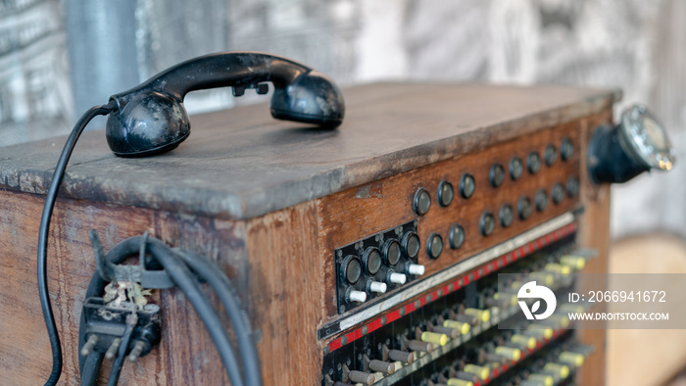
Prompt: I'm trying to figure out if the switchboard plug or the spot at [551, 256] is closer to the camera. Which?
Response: The switchboard plug is the nearer one.

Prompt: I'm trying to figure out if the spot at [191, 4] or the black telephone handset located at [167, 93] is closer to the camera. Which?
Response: The black telephone handset located at [167, 93] is the nearer one.

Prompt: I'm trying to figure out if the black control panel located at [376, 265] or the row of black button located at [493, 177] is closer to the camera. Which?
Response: The black control panel is the nearer one.

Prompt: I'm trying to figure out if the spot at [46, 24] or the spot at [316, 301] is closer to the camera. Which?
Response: The spot at [316, 301] is the nearer one.

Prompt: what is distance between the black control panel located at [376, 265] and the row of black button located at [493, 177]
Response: Roughly 246 mm in a straight line.

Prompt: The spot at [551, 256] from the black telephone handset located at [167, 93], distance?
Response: I get 585 mm.

